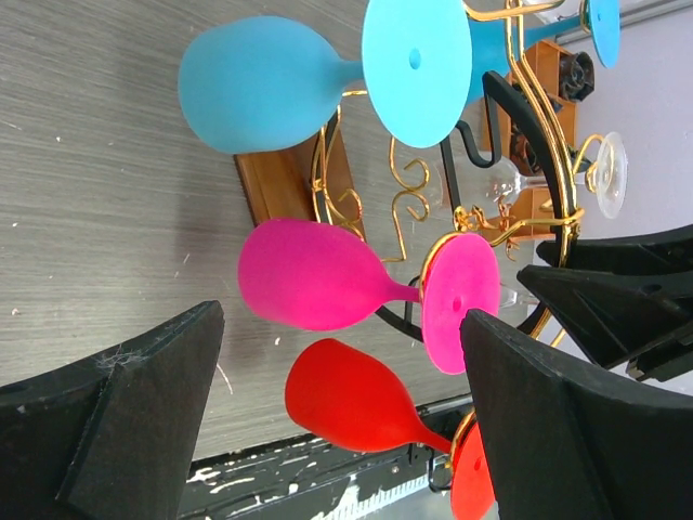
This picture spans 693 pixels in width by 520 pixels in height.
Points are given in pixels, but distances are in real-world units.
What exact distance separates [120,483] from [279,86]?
0.200 m

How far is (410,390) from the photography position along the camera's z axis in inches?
24.86

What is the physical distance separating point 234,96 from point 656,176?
2.667ft

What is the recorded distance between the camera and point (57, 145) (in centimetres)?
32.7

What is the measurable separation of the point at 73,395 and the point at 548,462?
89mm

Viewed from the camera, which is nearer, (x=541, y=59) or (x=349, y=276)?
(x=349, y=276)

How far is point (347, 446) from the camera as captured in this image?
34.3 centimetres

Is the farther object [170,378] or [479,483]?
[479,483]

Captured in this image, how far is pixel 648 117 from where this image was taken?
77.3cm

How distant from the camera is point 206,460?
0.427 metres

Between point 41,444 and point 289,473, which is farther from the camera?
point 289,473

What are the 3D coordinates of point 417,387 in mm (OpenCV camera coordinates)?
(107, 189, 641)

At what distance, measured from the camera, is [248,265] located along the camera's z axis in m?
0.314

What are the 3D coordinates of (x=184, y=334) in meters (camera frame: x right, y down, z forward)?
(-0.044, 0.019, 0.114)

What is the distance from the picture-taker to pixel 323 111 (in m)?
0.241

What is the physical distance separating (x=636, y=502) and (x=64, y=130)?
0.400 metres

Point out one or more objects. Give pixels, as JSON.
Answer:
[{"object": "pink glass", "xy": [325, 273]}]

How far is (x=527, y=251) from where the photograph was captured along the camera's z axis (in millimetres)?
832
